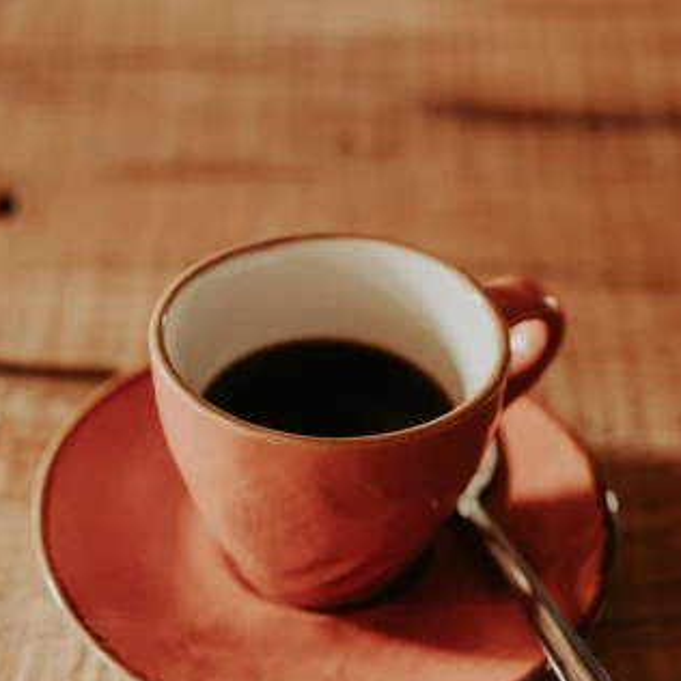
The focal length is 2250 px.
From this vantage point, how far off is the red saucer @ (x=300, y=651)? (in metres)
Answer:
about 0.481 m
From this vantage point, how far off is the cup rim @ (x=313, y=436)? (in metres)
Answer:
about 0.476 m
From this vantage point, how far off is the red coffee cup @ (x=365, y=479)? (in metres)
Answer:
about 0.456 m
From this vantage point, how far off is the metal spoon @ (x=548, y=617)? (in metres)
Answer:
about 0.482 m
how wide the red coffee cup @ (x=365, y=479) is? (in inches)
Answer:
about 3.0 in
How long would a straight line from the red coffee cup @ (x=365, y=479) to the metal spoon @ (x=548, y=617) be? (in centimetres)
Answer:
about 5.6 cm
